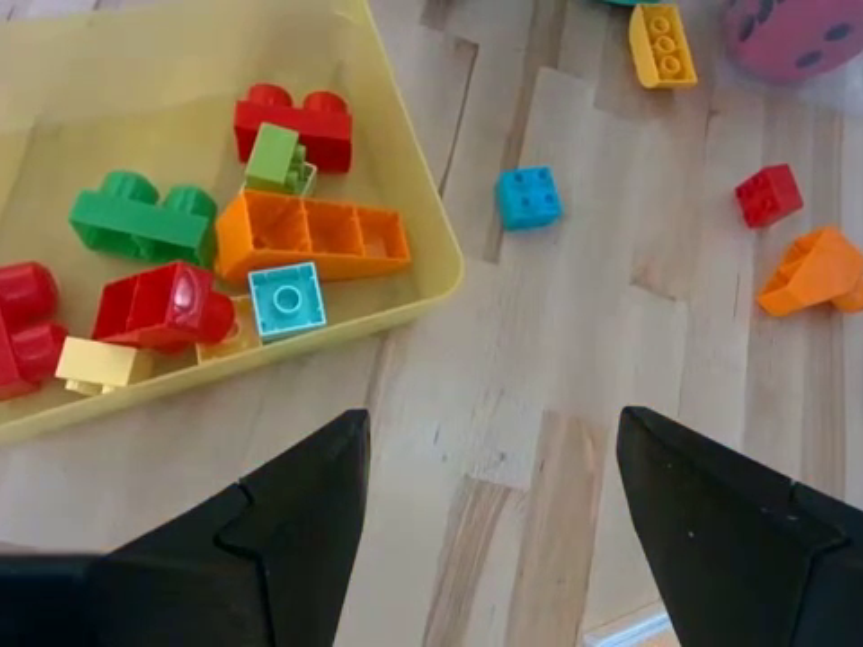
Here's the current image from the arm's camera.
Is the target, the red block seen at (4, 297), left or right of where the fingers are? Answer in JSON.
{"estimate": "left"}
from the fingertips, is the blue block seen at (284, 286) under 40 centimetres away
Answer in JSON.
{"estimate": true}
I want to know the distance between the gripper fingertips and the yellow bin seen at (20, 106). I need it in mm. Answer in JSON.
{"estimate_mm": 354}
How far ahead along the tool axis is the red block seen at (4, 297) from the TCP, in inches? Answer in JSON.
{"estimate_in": 6.6}
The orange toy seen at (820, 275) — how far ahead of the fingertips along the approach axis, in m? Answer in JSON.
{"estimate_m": 0.270}
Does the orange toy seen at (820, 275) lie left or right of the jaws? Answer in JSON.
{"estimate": "right"}
